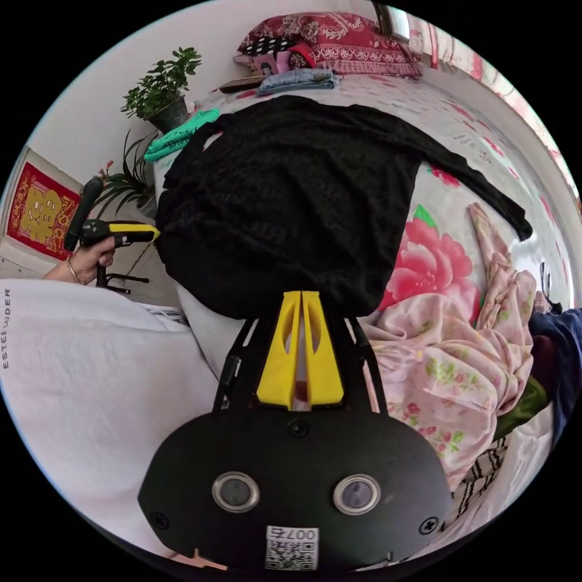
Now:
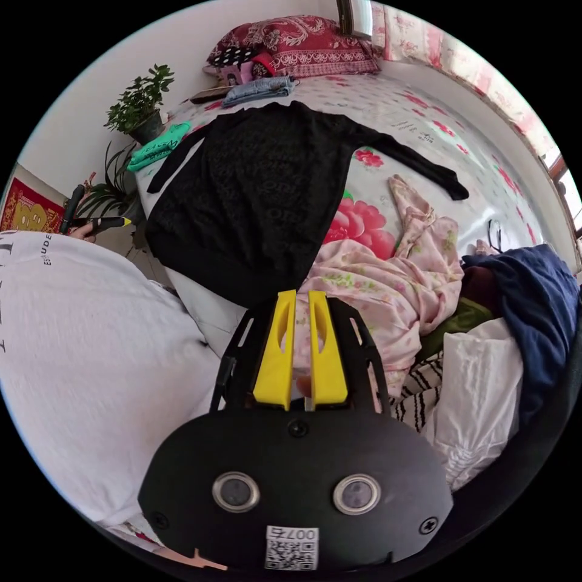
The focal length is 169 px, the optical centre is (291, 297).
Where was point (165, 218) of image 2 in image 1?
[180, 224]
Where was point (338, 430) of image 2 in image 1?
on the gripper
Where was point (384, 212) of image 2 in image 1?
[469, 253]
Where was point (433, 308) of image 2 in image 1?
[511, 397]
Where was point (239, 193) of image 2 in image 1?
[286, 199]
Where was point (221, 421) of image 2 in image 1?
on the gripper
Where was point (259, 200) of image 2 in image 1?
[317, 214]
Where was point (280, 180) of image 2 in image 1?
[345, 187]
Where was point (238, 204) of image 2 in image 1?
[284, 215]
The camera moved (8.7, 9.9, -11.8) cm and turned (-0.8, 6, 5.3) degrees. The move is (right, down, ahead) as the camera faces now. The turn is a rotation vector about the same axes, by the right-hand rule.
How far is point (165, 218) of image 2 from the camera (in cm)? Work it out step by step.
In image 1: (180, 224)
Lens distortion: too large to triangulate
Depth ~ 41.9 cm
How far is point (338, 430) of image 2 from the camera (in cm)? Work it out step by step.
In image 1: it moves with the camera, so can't triangulate
Depth ~ 4.3 cm
